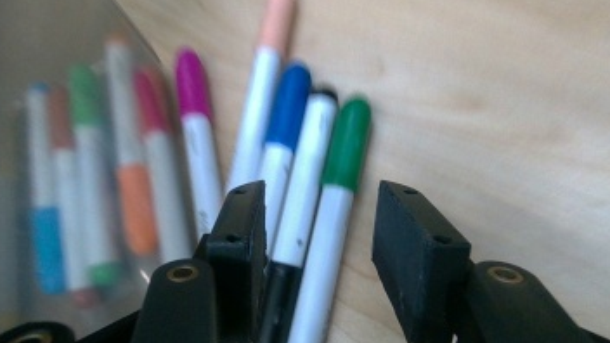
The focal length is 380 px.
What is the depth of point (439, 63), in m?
0.185
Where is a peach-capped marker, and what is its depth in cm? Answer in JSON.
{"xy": [132, 175], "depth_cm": 19.6}
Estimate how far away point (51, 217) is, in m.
0.207
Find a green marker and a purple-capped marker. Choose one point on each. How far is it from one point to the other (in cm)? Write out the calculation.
Green marker: at (347, 151), depth ≈ 17.3 cm
Purple-capped marker: at (193, 99), depth ≈ 20.3 cm
Gap in the image plane ≈ 8.4 cm
Depth gap = 20.3 - 17.3 = 3.0 cm
Total distance = √(gap in the image plane² + depth gap²) = √(8.4² + 3.0²) = 8.9 cm
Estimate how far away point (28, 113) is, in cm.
25.8
